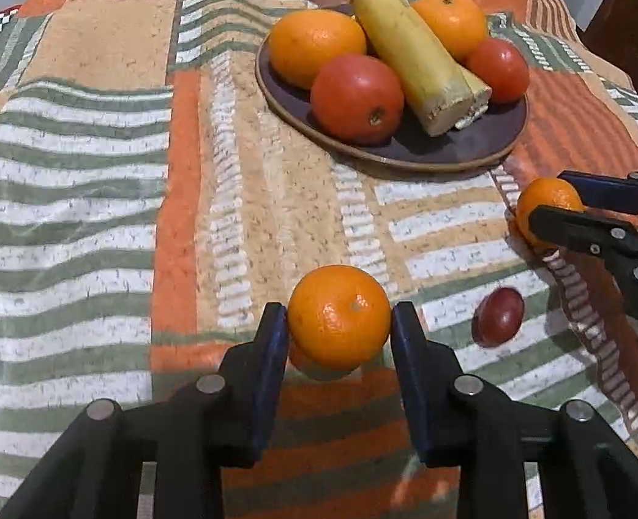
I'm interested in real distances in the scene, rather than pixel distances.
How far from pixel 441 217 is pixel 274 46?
0.140 meters

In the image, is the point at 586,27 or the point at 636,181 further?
the point at 586,27

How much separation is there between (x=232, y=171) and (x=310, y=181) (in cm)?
4.0

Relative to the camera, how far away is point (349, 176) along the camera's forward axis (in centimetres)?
19.5

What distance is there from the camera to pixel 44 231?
159 millimetres

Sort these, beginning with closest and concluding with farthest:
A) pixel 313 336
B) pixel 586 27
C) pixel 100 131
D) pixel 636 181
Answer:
pixel 313 336 → pixel 636 181 → pixel 100 131 → pixel 586 27

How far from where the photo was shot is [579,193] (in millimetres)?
167

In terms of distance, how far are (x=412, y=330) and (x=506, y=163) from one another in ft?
0.545

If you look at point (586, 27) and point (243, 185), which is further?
point (586, 27)

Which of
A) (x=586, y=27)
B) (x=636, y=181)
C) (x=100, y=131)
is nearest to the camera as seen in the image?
(x=636, y=181)

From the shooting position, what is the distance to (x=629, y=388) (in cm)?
13.6

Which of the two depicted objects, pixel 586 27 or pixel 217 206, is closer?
pixel 217 206

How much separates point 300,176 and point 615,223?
0.154m

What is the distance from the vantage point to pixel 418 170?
18.7 centimetres

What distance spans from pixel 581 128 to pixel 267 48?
247mm

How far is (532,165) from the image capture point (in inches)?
8.41

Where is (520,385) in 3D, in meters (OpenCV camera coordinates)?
(0.087, 0.058, 0.143)

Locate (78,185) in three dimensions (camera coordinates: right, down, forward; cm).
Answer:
(-13.4, -3.6, 17.4)

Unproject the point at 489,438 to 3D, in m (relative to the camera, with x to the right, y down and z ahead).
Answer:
(0.032, 0.036, 0.062)

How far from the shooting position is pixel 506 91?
208 millimetres

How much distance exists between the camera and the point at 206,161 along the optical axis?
0.633ft

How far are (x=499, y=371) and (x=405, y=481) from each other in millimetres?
62

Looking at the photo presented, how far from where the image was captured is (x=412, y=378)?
0.085 m
